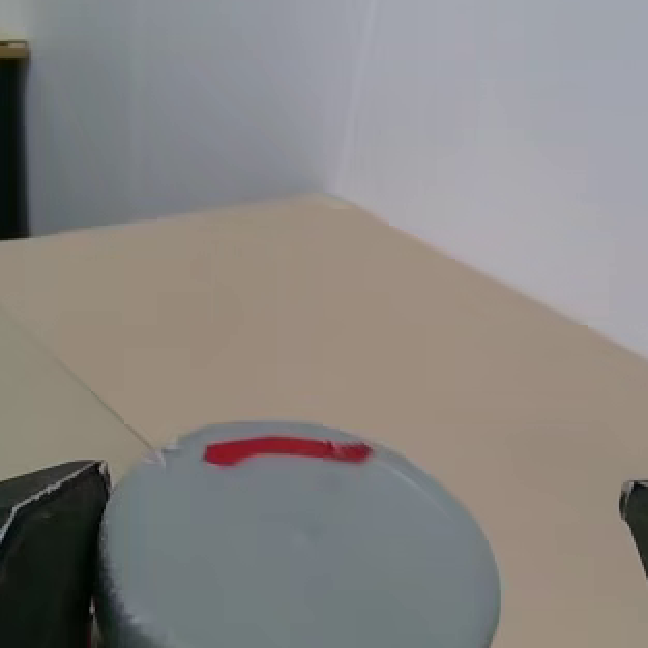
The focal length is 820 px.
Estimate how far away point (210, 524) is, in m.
0.08
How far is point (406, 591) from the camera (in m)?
0.08
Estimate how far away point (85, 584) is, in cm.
8.3
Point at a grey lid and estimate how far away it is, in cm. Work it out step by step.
Position in the image: (297, 605)
Endpoints: (103, 581), (498, 602)
Size in pixels = sqrt((498 - 103)**2 + (602 - 581)**2) = 396 px
Physical size ~ 4.0 cm
Distance = focal length * physical size / size in pixels = 820 * 4.0 / 396 = 8.3 cm
